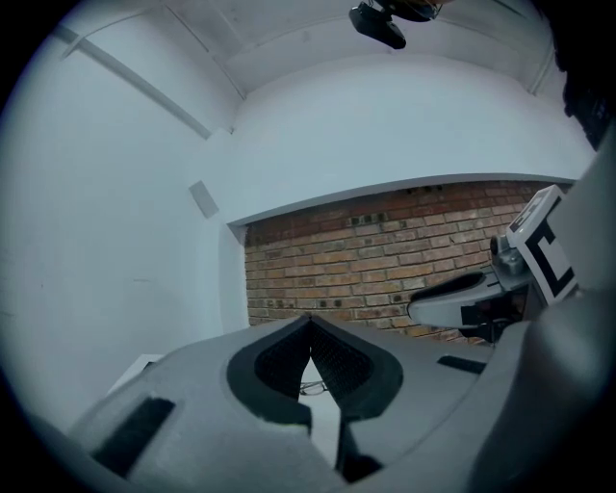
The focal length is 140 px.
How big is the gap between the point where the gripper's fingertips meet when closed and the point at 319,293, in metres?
0.661

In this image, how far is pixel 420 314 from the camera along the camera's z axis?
124 mm

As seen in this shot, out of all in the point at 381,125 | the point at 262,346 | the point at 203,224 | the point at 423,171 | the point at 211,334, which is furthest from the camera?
the point at 203,224

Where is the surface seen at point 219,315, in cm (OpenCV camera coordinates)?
(-49.5, 39.4, 69.8)

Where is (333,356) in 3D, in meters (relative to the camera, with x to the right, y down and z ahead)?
(0.015, 0.067, 0.074)

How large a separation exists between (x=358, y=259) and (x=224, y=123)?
60.94 inches

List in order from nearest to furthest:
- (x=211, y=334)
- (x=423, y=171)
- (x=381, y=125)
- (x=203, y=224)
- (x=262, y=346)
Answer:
(x=262, y=346) → (x=423, y=171) → (x=381, y=125) → (x=211, y=334) → (x=203, y=224)

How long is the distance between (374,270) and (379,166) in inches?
19.80

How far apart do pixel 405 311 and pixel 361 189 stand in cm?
62.0

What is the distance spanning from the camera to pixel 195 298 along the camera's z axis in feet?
2.294

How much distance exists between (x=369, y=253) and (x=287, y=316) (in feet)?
1.847

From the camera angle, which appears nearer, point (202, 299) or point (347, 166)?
point (347, 166)

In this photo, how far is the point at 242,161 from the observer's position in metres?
0.910

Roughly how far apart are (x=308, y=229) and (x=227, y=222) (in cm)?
51.5

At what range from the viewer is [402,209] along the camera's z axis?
66.4cm

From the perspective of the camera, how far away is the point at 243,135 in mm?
983

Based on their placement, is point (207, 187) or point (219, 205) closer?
point (207, 187)

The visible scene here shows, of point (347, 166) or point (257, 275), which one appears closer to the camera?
point (347, 166)

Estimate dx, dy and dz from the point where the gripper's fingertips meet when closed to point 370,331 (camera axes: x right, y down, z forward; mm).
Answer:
(30, -1, -33)

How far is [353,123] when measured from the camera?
67.9 cm

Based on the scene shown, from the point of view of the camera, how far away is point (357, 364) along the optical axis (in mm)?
56

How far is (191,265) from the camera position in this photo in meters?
0.713

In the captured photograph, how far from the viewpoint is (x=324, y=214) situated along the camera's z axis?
80.3 cm

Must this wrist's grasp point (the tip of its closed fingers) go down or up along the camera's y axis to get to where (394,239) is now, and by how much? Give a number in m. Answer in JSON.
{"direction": "up", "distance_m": 0.085}

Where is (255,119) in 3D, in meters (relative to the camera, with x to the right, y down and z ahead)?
(-0.455, -1.095, 0.987)

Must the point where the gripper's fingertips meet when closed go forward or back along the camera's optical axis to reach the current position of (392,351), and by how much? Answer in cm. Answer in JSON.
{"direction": "back", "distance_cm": 5.7}

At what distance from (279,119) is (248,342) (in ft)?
4.266
